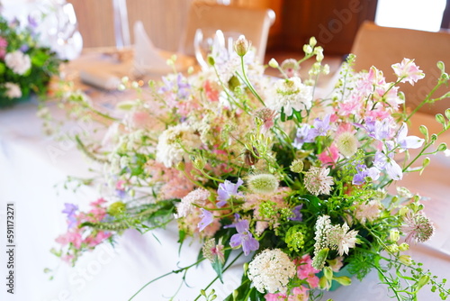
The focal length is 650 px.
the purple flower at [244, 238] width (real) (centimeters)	3.4
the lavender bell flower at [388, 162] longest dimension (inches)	1.8
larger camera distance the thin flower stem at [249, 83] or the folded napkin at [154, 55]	folded napkin
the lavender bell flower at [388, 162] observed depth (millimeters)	857
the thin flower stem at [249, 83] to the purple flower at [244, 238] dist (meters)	0.224
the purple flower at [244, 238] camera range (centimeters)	91.8
